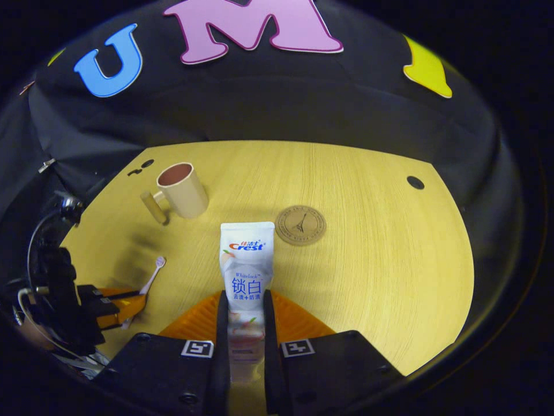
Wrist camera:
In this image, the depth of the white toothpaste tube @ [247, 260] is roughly 12 centimeters.
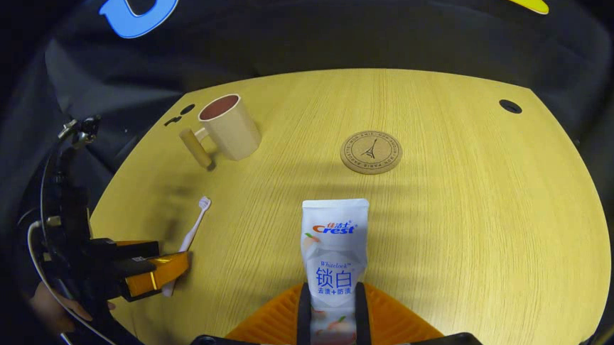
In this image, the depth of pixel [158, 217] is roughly 34 centimeters.
